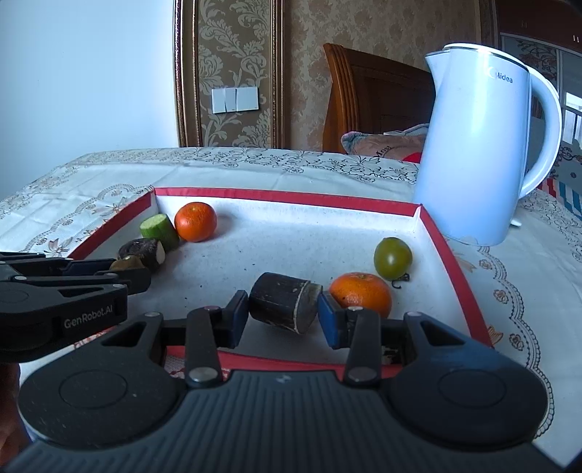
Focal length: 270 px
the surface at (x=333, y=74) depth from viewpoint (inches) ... 40.0
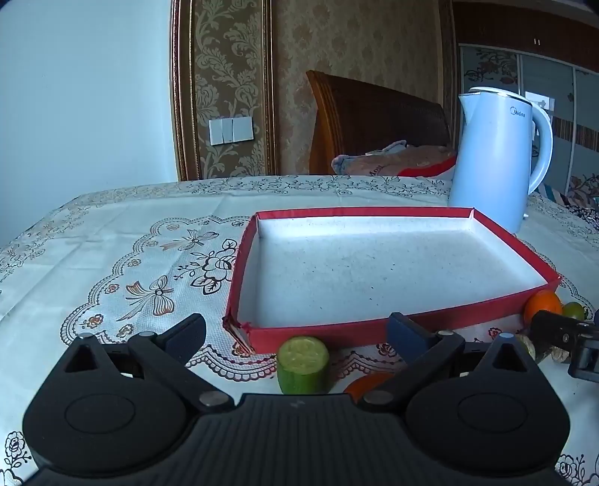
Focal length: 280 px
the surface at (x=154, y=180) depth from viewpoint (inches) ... 32.7
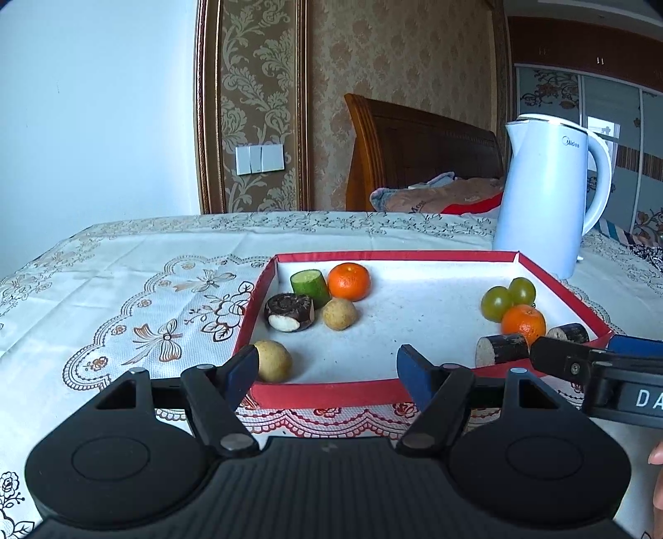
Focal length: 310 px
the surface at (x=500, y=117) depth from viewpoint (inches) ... 90.9
